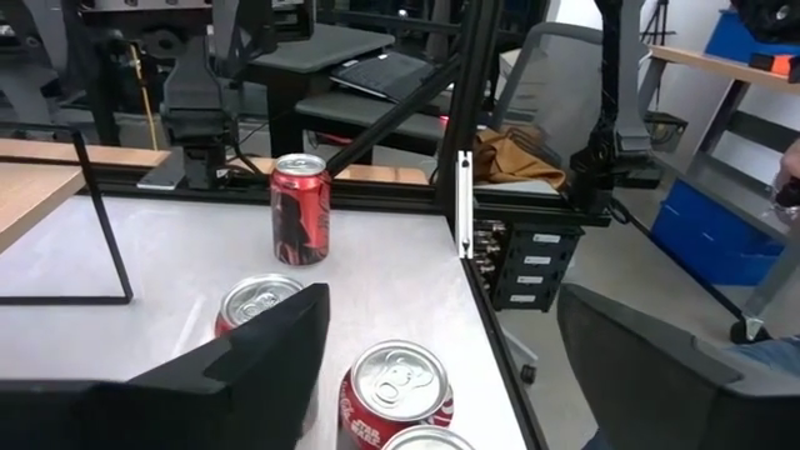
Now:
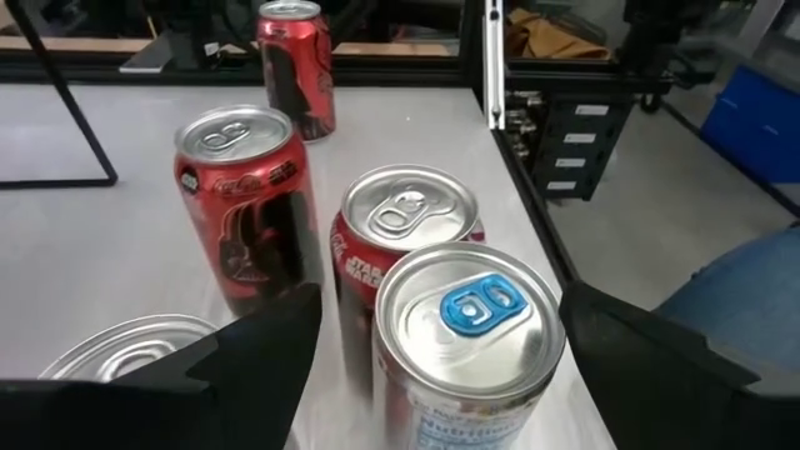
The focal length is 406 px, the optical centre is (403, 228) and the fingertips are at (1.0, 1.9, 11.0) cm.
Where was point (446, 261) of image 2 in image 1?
[425, 439]
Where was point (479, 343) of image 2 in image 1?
out of view
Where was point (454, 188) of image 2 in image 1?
[432, 361]
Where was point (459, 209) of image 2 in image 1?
[435, 381]
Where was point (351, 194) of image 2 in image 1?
[358, 363]
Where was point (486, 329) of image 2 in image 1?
out of view
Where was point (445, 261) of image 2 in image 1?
[424, 439]
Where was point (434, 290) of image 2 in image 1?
out of view
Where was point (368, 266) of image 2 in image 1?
[369, 428]
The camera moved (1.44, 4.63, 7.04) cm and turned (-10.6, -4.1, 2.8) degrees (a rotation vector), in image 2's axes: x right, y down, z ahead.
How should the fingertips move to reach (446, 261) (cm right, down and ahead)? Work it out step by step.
In image 1: (425, 439)
Lens distortion: small
With the camera's turn undone = (425, 439) rotated by (10.6, 4.1, -2.8) degrees = (460, 350)
Shift in y = 350 - 261 = 89 px
Pixels from centre = 350 - 228 = 122 px
Depth = (focal length * move down - pixels from centre * move ahead) / shift = (406 * 4.63 - 122 * 7.04) / 89 = (1879.78 - 858.88) / 89 = 1020.9 / 89 = 11.5 cm
Right of the camera = (x - centre x) * depth / focal length = (446 - 403) * 11.5 / 406 = 1.2 cm
Down from the camera = (y - centre y) * depth / focal length = (261 - 228) * 11.5 / 406 = 0.9 cm
Offset = (right, down, depth) - fingertips = (1.2, 0.9, 11.5) - (1.0, 1.9, 11.0) = (0.2, -1.0, 0.5) cm
Would the fingertips close on that exact spot? maybe
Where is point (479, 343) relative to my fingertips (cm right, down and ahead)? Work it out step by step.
In image 1: out of view, so can't triangulate
Depth ~ 9.8 cm
Right of the camera = (x - centre x) * depth / focal length = (479 - 403) * 9.8 / 406 = 1.8 cm
Down from the camera = (y - centre y) * depth / focal length = (343 - 228) * 9.8 / 406 = 2.8 cm
Offset = (right, down, depth) - fingertips = (1.8, 2.8, 9.8) - (1.0, 1.9, 11.0) = (0.8, 0.9, -1.2) cm
Would the fingertips close on that exact spot? yes
